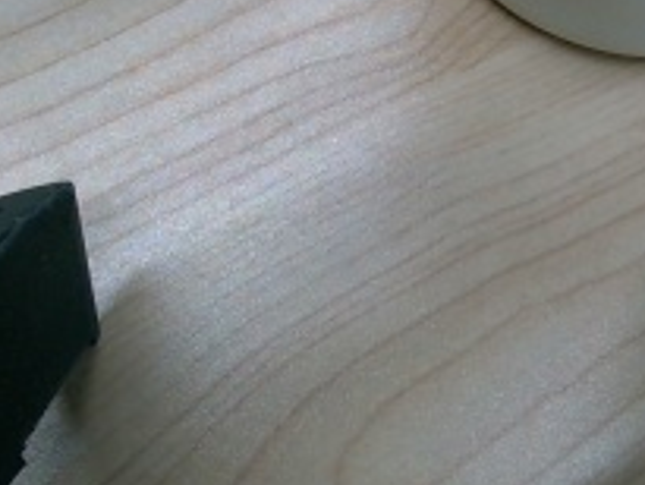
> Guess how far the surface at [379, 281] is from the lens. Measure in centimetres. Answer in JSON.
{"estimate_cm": 10.1}
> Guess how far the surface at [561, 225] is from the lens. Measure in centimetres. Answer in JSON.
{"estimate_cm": 10.3}
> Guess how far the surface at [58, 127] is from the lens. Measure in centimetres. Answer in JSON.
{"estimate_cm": 11.4}
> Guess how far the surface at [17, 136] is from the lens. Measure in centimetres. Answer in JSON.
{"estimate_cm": 11.3}
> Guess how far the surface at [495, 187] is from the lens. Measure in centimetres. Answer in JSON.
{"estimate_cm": 10.6}
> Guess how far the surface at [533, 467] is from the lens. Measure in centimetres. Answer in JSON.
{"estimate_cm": 9.1}
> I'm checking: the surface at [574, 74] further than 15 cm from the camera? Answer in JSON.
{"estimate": false}
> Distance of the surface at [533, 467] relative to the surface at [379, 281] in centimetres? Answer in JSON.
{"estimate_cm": 3.3}
